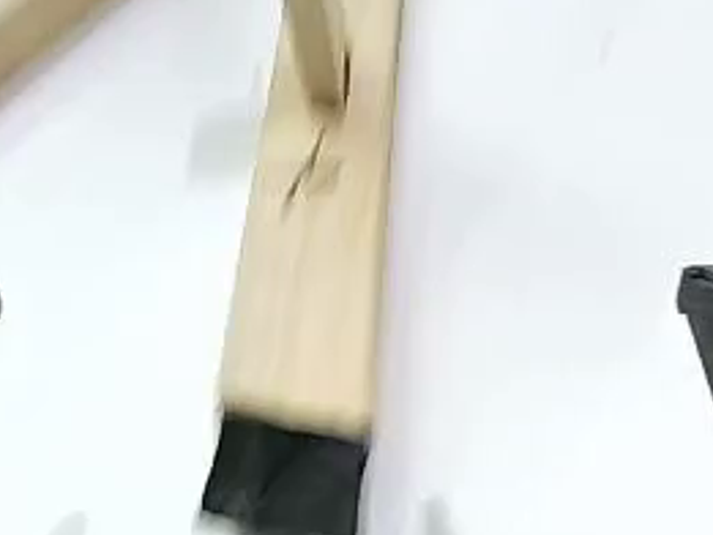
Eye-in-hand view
Question: How far into the scene is the point at (72,39), counting from the camera?
Answer: 27.2 centimetres

Question: For this image, determine the depth of the point at (331,378).
Answer: 18.2 centimetres

Question: Estimate the camera's range to the point at (304,405).
Answer: 17.9 centimetres

